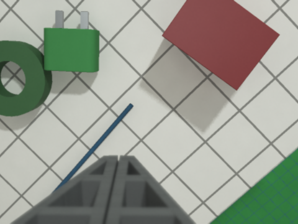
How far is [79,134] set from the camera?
346mm

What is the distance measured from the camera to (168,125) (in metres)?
0.337

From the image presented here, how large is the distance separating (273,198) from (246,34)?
2.739 ft

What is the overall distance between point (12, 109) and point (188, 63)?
0.163 metres

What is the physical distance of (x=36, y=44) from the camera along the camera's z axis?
0.334m

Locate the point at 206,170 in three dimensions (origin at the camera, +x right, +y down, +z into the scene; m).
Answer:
(0.054, 0.054, 0.341)

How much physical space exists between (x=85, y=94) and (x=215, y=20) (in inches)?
5.42

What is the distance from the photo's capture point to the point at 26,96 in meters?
0.324

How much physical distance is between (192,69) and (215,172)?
0.323 ft

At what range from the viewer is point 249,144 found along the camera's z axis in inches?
13.15

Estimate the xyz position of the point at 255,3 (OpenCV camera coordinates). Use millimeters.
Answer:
(91, -93, 313)

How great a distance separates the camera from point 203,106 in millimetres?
332

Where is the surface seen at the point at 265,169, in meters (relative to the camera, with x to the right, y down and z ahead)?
(0.108, 0.052, 0.337)

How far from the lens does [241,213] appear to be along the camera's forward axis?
101.9 cm

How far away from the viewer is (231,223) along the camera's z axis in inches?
40.40

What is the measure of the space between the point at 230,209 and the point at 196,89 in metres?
0.773

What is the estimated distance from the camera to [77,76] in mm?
336
